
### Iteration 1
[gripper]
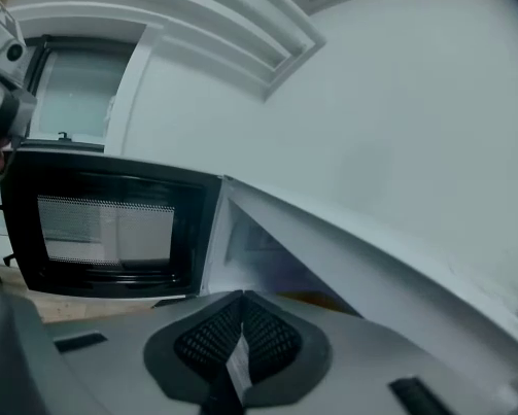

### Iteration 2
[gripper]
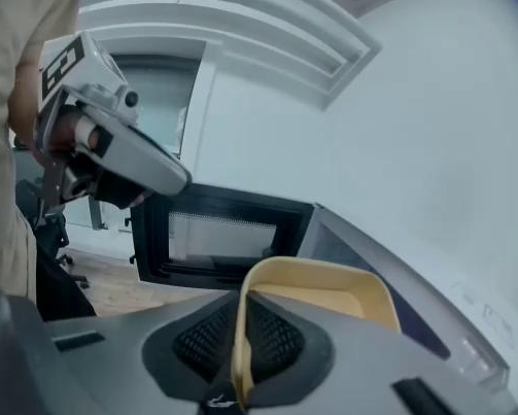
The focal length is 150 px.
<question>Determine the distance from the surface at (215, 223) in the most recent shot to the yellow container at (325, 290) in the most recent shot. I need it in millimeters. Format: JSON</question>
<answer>{"result_mm": 214}</answer>
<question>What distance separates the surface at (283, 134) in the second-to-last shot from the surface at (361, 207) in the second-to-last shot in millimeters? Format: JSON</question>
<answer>{"result_mm": 658}</answer>
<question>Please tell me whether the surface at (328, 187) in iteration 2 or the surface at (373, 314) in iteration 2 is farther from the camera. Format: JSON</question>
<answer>{"result": "surface at (328, 187) in iteration 2"}</answer>
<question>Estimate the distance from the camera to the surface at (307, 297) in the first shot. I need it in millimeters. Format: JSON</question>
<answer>{"result_mm": 244}</answer>
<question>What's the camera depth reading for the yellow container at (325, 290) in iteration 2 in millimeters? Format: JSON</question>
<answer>{"result_mm": 147}</answer>
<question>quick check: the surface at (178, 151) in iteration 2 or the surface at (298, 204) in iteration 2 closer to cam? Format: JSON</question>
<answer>{"result": "surface at (298, 204) in iteration 2"}</answer>
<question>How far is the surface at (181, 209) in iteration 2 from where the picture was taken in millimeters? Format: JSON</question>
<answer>{"result_mm": 256}</answer>
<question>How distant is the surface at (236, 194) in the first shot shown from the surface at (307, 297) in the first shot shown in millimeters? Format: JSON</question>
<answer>{"result_mm": 215}</answer>
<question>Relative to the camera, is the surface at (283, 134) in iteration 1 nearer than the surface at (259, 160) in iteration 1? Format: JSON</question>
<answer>{"result": true}</answer>
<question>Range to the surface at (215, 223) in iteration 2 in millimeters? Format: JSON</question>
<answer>{"result_mm": 285}</answer>
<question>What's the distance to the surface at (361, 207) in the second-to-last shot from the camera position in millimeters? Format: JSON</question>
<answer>{"result_mm": 588}</answer>
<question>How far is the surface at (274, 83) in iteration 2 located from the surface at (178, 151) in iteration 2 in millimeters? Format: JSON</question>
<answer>{"result_mm": 941}</answer>
